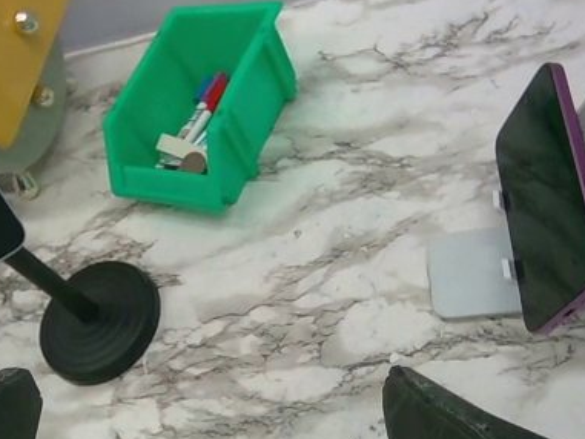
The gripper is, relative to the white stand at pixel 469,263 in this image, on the left.
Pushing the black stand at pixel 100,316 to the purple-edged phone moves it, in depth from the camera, closer
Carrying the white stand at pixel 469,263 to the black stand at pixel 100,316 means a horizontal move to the left in the frame.
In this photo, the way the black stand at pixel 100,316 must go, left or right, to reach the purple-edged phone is right.
